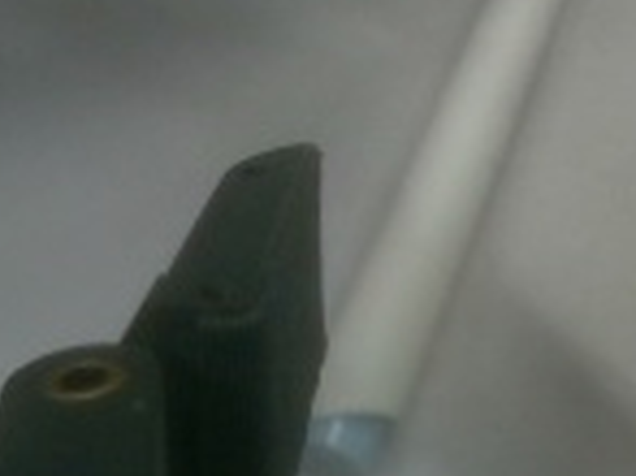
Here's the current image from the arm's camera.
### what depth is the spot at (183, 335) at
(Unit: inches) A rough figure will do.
It's roughly 3in from the lens.

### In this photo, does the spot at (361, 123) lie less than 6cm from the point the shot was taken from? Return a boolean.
false

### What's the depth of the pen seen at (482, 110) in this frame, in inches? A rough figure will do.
Depth: 5in.

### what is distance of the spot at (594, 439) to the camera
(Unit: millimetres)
The spot at (594, 439) sits about 118mm away.

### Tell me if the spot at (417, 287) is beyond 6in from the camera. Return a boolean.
false

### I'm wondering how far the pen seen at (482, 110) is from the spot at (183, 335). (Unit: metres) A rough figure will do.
Estimated: 0.08m.

